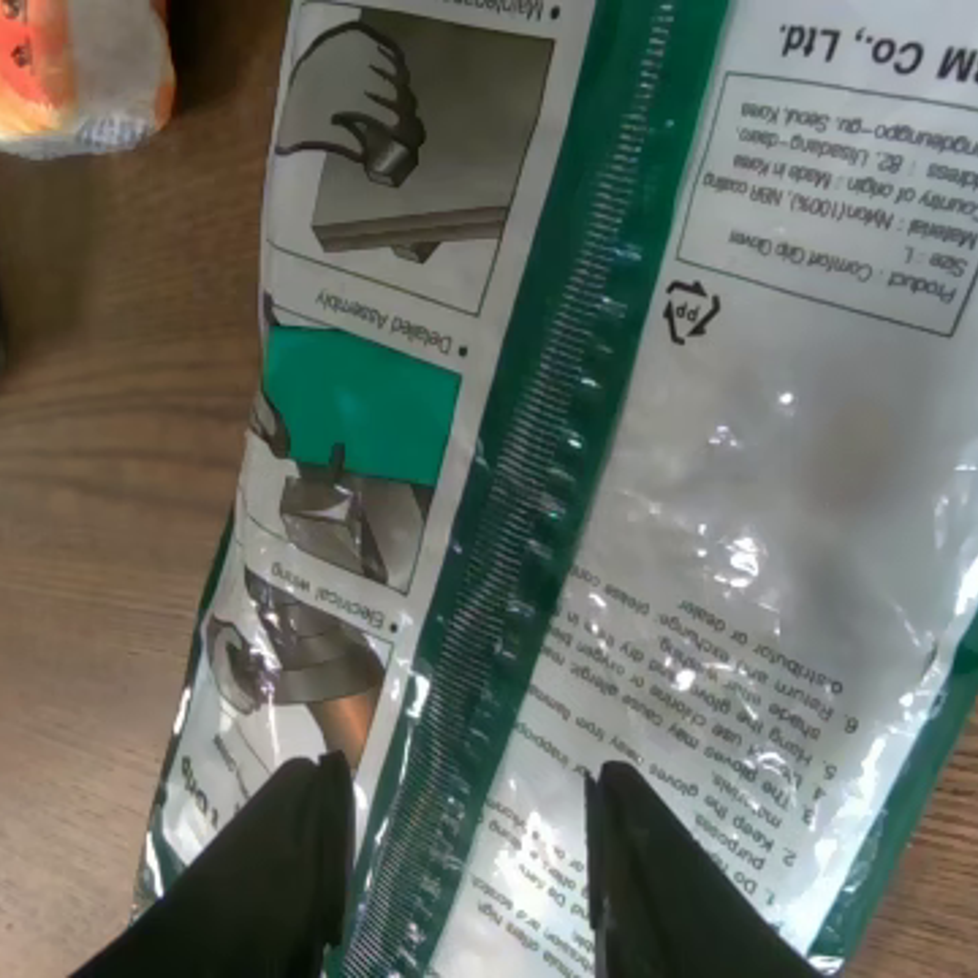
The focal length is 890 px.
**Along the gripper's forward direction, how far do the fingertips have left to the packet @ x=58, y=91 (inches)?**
Something like 4.0 inches.

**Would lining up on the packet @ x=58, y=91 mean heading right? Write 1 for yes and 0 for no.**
0

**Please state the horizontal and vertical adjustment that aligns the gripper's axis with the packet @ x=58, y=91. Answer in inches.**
Move 2.8 inches to the left and 2.8 inches up.

